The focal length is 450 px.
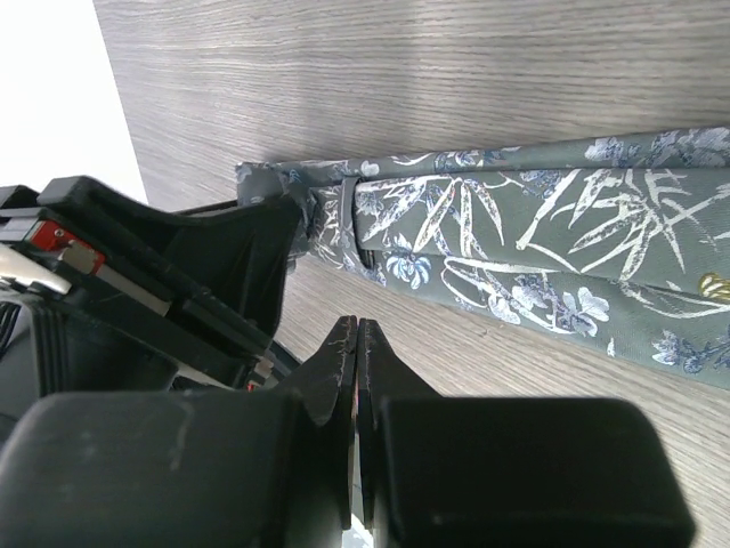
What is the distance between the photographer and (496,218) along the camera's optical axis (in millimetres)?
164

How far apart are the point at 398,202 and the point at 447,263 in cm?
3.4

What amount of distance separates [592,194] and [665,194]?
2.0 centimetres

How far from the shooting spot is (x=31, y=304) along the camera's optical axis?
5.23 inches

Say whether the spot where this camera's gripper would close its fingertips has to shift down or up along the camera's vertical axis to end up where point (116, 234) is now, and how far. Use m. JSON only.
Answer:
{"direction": "up", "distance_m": 0.030}

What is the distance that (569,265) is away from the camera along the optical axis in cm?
15.1

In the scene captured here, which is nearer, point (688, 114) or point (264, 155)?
point (688, 114)

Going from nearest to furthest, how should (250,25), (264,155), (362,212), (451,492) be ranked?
(451,492) < (362,212) < (250,25) < (264,155)

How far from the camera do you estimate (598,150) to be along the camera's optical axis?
0.137 metres

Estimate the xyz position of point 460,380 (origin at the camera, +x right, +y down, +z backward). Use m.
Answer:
(0.047, 0.054, -0.226)

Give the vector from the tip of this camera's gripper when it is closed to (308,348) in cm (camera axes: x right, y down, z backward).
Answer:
(-4.3, 4.1, -20.1)

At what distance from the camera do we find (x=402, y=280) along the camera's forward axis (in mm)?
220

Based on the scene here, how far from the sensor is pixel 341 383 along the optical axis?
0.293 feet

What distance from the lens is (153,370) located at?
150 millimetres

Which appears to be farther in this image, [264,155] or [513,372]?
[264,155]

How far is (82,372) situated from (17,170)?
53.6 centimetres

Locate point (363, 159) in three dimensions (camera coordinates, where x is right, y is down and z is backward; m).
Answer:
(-0.002, -0.056, -0.219)

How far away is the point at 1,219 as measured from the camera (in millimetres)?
136

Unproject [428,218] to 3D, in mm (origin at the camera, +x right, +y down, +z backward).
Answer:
(26, -23, -189)

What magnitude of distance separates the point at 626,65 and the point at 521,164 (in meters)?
0.044

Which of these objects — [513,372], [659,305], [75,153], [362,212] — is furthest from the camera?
[75,153]

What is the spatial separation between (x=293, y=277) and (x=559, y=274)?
0.209 m

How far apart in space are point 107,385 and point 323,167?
14.8cm

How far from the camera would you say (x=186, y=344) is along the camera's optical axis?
0.504 ft

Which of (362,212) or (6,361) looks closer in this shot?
(6,361)

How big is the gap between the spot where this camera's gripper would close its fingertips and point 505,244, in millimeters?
63

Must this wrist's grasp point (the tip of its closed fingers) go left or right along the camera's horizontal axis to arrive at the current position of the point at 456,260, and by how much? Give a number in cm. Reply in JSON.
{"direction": "right", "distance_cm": 4.1}
